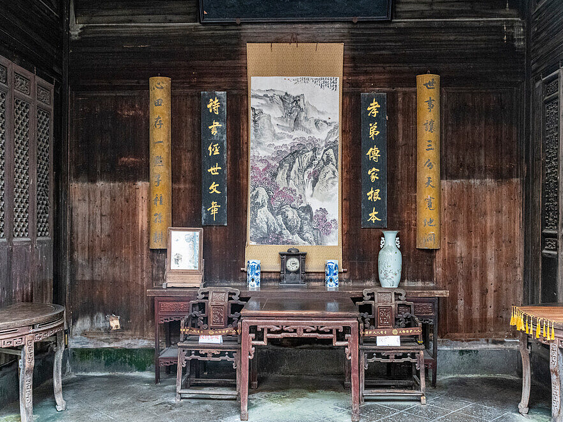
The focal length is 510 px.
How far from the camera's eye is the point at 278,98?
4.94m

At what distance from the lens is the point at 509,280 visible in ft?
15.8

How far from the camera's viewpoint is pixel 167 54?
506 cm

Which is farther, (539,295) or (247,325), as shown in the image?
(539,295)

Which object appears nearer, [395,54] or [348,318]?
[348,318]

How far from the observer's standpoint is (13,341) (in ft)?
10.8

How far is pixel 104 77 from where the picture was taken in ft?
16.7

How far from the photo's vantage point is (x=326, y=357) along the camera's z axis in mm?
4780

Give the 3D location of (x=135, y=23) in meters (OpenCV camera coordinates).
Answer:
(-1.44, -1.86, 5.10)

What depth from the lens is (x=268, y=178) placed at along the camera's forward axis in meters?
4.92

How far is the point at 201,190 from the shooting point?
16.3 feet

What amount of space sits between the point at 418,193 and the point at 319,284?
1.28 m

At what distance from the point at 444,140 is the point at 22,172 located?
382 centimetres

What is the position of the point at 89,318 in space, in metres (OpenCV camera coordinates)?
(-1.89, 1.06, 5.02)

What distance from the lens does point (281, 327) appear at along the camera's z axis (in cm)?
365

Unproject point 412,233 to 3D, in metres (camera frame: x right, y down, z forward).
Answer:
(1.27, 0.22, 4.87)

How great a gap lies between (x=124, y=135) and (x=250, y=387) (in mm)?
2693

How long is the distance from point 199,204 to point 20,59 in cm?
195

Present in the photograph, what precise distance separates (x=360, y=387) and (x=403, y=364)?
849 millimetres

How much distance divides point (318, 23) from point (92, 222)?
295cm

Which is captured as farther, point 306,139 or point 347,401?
point 306,139
